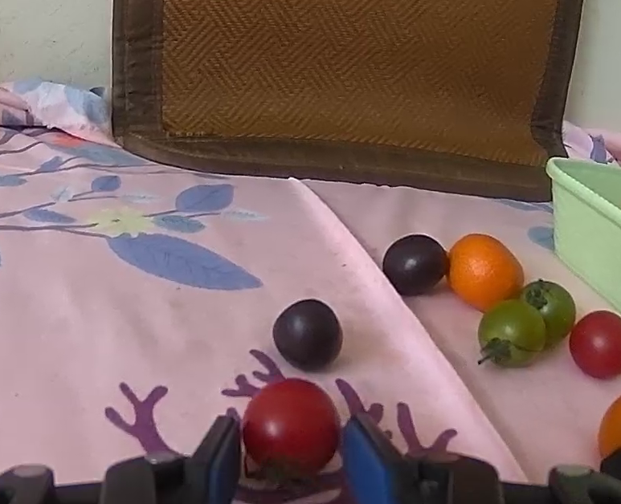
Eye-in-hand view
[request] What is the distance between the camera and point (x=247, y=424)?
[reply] About 5.8 inches.
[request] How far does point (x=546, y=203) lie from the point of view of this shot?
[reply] About 17.9 inches.
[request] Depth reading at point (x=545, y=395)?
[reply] About 8.7 inches.
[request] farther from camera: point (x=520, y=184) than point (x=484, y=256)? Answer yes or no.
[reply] Yes.
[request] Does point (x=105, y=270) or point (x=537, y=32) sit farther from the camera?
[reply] Point (x=537, y=32).
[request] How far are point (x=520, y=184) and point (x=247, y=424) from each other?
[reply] About 14.5 inches.
